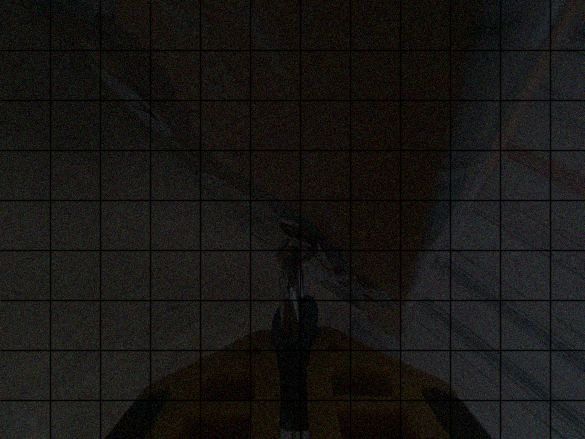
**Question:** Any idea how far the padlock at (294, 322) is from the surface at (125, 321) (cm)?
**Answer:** 11.2

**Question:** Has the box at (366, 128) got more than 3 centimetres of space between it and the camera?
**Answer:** Yes

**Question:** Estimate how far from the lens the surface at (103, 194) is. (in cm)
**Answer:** 11.7

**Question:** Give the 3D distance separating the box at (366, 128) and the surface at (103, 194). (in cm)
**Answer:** 9.7

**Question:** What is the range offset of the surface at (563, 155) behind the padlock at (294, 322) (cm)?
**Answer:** 49.4

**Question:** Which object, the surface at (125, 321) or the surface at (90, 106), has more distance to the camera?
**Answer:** surface at (125, 321)

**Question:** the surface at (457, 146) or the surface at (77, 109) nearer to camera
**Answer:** surface at (457, 146)

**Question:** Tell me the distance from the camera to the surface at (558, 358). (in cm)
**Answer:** 53.3

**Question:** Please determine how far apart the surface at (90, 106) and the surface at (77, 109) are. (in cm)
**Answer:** 0.4

